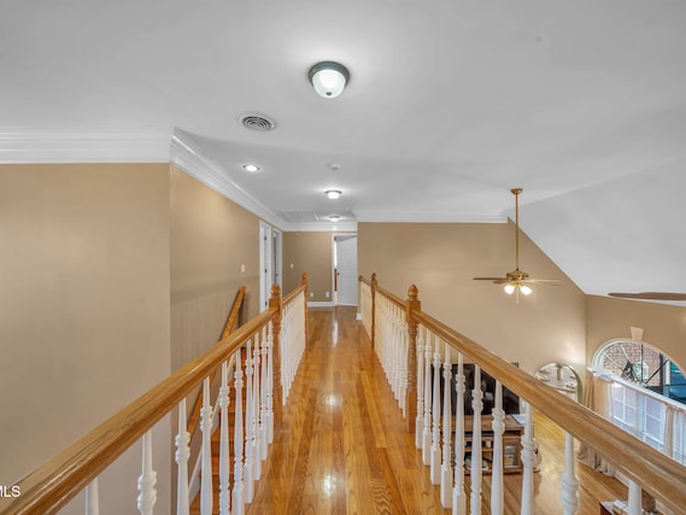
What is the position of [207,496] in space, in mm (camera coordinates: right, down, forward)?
(-507, 895, 1083)

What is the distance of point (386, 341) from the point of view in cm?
303

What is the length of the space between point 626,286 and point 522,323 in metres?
1.79

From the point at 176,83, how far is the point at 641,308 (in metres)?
7.48

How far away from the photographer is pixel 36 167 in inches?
94.8

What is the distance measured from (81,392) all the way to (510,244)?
22.3 feet

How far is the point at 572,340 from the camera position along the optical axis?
615 centimetres

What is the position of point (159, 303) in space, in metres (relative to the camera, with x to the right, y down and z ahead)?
(-1.53, 0.38, 2.41)

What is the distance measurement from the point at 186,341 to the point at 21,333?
4.07ft

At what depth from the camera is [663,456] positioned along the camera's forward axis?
1.78 ft

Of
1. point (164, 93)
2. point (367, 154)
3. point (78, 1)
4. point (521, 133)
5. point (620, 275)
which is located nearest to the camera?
point (78, 1)

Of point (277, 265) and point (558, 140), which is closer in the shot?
point (558, 140)

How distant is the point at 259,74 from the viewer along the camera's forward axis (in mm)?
1635

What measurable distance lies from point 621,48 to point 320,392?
3.07m

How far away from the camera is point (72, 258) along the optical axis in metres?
2.42

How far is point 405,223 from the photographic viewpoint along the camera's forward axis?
5.86 metres

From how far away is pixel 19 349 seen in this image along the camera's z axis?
2.36 metres

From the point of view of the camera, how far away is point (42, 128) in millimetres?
2258

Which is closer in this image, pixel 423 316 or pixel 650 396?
pixel 423 316

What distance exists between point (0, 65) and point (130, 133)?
2.55 feet

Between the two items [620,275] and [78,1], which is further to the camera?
[620,275]

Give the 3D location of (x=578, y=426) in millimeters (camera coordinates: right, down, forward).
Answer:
(545, 392, 673)

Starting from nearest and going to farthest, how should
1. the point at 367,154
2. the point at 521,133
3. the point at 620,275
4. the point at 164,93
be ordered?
the point at 164,93
the point at 521,133
the point at 367,154
the point at 620,275
